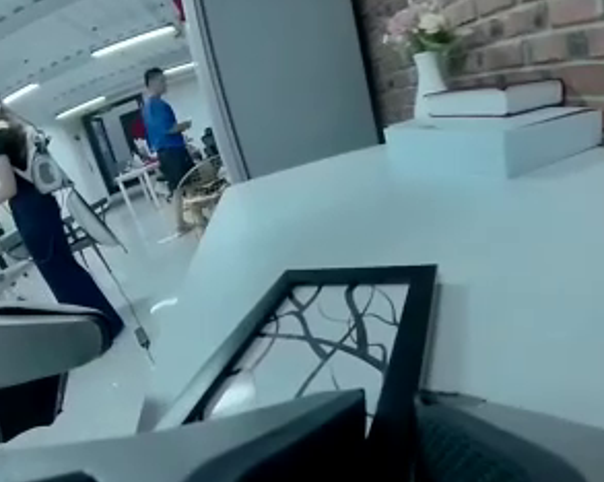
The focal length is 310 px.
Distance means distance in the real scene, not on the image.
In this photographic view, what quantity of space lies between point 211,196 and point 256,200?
79.37 inches

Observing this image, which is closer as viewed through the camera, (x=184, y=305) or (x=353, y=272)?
(x=353, y=272)

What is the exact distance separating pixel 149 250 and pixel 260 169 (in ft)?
8.17

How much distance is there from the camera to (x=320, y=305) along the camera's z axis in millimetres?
183

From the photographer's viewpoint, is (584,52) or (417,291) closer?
(417,291)

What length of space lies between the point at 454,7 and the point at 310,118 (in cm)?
59.7

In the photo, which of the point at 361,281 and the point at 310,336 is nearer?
the point at 310,336

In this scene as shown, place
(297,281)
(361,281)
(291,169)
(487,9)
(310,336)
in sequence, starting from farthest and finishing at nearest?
(291,169) > (487,9) > (297,281) > (361,281) > (310,336)

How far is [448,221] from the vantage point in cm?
27.0

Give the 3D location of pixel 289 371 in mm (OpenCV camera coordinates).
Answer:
(-8, 64, 149)

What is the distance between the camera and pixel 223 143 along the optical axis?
105.5 centimetres

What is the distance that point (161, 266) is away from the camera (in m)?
2.68

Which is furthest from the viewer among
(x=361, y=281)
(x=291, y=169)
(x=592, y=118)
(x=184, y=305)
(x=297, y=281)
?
(x=291, y=169)

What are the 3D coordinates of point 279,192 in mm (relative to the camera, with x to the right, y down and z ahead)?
(-42, -88, 572)

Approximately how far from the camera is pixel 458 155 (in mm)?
382

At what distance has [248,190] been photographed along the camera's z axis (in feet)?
2.19

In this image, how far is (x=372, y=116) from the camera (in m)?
1.09

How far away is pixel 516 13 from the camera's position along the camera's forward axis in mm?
404

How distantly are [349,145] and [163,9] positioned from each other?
14.288 ft

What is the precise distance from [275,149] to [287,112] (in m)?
0.13

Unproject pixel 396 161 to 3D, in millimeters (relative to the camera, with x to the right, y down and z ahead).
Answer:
(175, -152, 557)

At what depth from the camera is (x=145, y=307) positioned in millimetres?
2146

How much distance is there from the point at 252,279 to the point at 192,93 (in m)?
5.00
